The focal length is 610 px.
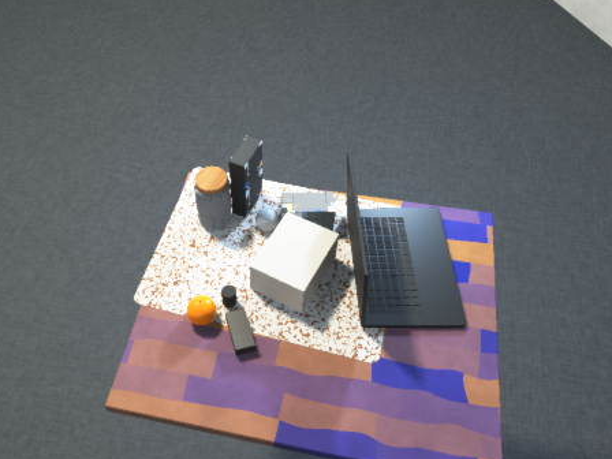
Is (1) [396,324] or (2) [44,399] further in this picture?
(2) [44,399]

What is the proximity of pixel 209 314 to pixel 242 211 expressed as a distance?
0.311 m

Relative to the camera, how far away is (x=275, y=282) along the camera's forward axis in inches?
51.45

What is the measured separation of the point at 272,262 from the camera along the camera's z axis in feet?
4.325

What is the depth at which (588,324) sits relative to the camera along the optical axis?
2430mm

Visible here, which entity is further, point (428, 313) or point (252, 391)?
point (428, 313)

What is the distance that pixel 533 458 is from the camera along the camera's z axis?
210.7 cm

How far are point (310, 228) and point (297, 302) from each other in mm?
171

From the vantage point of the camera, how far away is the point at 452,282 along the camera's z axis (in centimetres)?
141.1

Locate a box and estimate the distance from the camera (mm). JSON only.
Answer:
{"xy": [246, 176], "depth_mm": 1395}

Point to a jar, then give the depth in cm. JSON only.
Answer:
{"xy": [212, 197], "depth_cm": 137.4}

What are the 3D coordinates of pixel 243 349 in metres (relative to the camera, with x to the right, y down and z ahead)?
(-0.131, 0.250, 1.264)

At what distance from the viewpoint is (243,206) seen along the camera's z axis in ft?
4.835

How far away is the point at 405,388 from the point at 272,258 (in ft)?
1.234

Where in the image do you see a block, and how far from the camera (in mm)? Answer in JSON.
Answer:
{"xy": [241, 332], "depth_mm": 1283}

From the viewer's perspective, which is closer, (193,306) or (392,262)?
(193,306)

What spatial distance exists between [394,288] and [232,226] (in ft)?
1.341

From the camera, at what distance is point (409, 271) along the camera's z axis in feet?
4.661

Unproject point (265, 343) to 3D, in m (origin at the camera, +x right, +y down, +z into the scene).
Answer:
(-0.088, 0.245, 1.301)

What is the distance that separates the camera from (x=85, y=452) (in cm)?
199.3
